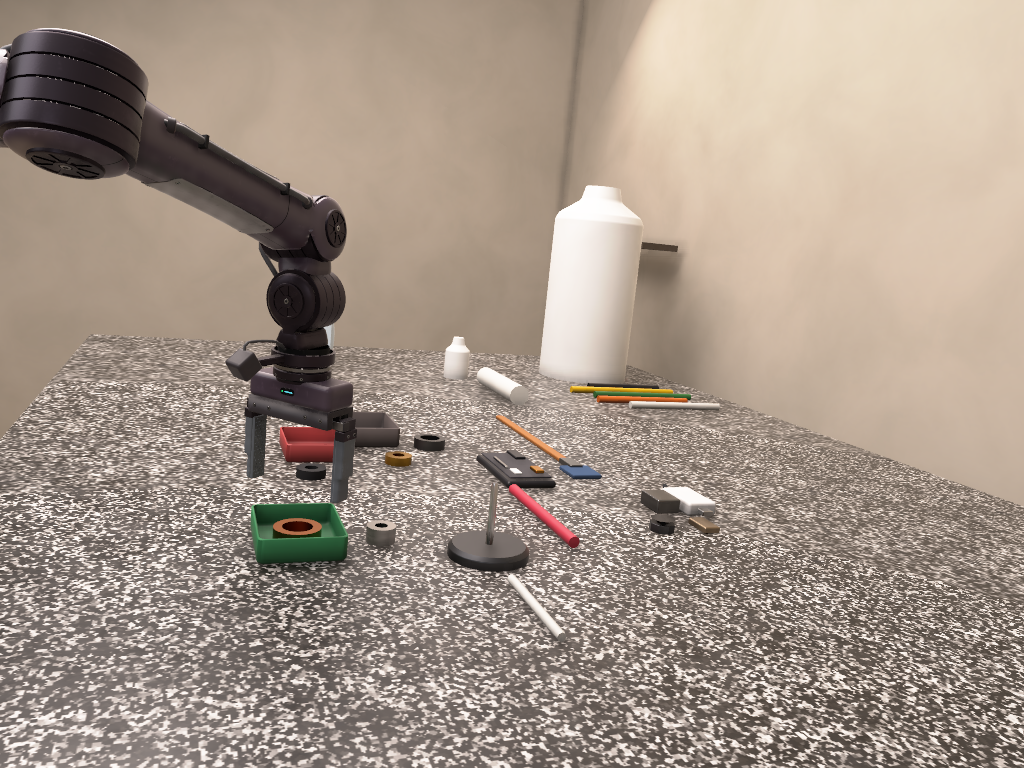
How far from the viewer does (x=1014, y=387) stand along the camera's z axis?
161.5 centimetres

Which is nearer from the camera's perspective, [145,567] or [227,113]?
[145,567]

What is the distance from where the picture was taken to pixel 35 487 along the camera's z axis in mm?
1078

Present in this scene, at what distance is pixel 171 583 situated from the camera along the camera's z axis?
33.14 inches

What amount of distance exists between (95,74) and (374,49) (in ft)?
9.402

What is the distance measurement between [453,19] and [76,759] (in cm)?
325.4

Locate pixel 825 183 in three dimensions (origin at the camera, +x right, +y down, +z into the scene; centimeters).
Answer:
(80.6, -51.5, 211.8)

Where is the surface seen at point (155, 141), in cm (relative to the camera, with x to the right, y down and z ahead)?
(-28.6, -19.5, 66.1)

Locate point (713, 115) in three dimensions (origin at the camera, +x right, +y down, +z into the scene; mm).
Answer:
(633, -844, 2589)

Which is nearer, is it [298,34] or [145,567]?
[145,567]

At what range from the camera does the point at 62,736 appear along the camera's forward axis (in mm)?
586

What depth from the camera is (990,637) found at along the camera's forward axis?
0.913m

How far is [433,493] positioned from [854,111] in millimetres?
1509

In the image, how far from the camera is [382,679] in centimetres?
70.2

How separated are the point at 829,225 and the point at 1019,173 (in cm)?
51.6

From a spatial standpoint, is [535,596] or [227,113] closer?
[535,596]

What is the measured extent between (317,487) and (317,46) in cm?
248.5

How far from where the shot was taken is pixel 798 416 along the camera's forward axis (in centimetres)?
218.4

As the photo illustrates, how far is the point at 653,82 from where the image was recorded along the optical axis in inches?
115.68

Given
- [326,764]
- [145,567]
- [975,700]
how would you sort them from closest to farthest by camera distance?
[326,764] < [975,700] < [145,567]

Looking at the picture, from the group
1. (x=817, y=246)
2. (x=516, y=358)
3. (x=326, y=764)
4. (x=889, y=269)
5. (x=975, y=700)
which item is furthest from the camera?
(x=516, y=358)

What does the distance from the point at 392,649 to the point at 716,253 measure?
80.65 inches

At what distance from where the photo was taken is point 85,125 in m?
0.591
